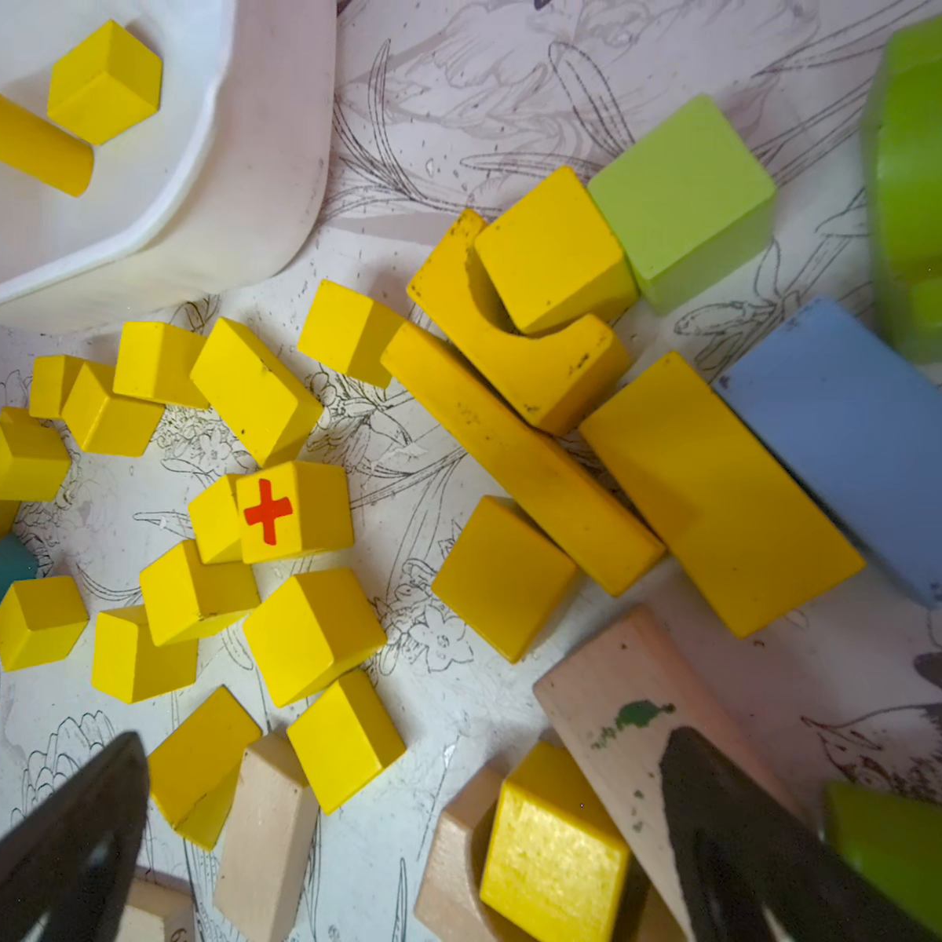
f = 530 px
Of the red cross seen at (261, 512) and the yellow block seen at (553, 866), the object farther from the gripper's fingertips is the red cross.
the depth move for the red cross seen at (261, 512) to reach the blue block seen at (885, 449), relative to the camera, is closer
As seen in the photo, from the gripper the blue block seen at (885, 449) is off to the right.
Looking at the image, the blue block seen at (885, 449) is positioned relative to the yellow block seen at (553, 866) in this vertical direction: up.
